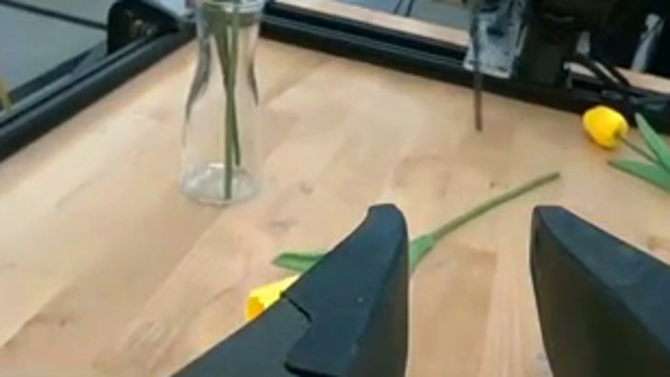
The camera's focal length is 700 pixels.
<question>need distance the spot at pixel x=504, y=196 to the spot at pixel x=31, y=150
a) 0.124m
b) 0.364m
c) 0.212m</question>
<answer>b</answer>
<question>How far is the spot at pixel x=16, y=198 from where the picture was taken?
a) 0.487m
b) 0.166m
c) 0.832m
d) 0.285m</question>
<answer>a</answer>
<question>Would you say the spot at pixel x=413, y=282 or the spot at pixel x=92, y=83 is farther from the camera?
a) the spot at pixel x=413, y=282
b) the spot at pixel x=92, y=83</question>
<answer>b</answer>
<question>Work out how far the spot at pixel x=504, y=196 is from the camera's viewpoint.
a) 0.855m
b) 0.250m
c) 0.377m
d) 0.568m</question>
<answer>d</answer>
<question>How far away does the spot at pixel x=31, y=150 sit from the point where this was shot?
a) 0.821m
b) 1.243m
c) 0.543m</question>
<answer>c</answer>
<question>Does the spot at pixel x=148, y=96 fall at a range of less than 0.4m from the camera?
a) No
b) Yes</question>
<answer>a</answer>
<question>I'd like the distance from the camera to the spot at pixel x=269, y=72.
a) 0.721m
b) 1.137m</question>
<answer>a</answer>
